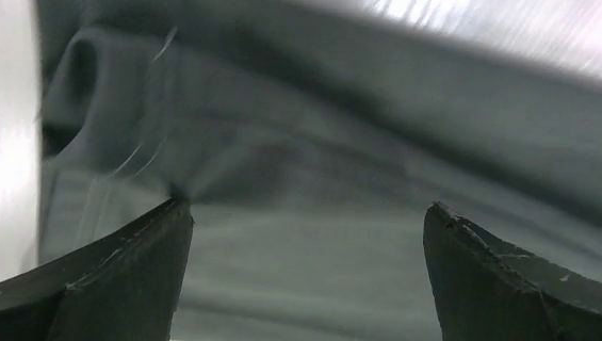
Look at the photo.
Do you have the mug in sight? no
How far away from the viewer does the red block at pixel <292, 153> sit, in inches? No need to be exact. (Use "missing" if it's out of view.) missing
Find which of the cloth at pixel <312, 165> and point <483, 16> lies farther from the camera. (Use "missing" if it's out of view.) the cloth at pixel <312, 165>
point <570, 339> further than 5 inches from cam no
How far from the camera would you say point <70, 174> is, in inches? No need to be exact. about 7 inches
